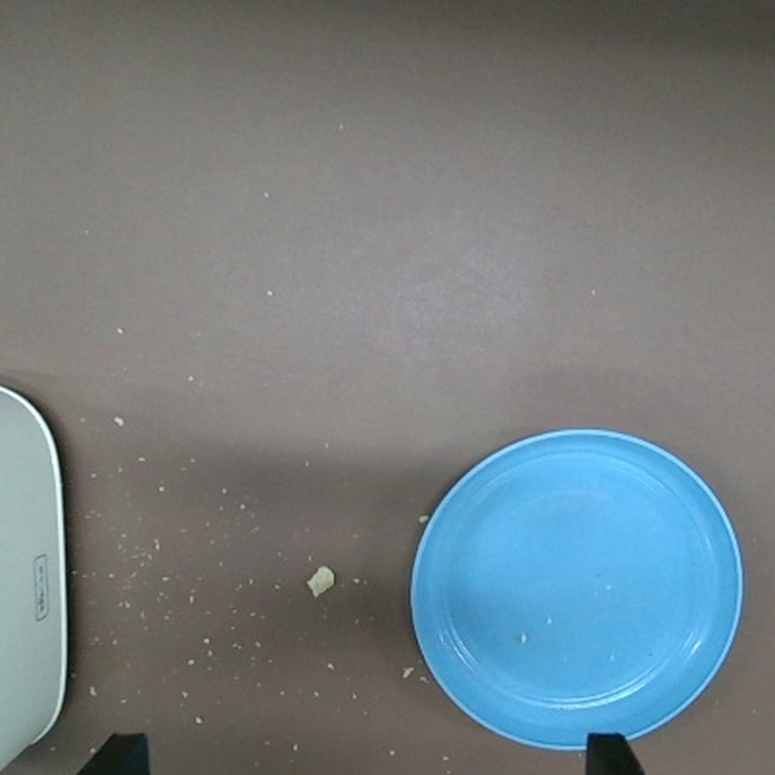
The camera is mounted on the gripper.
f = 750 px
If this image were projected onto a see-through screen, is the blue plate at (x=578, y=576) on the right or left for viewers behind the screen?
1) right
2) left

2

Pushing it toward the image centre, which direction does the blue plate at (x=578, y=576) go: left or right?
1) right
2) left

2

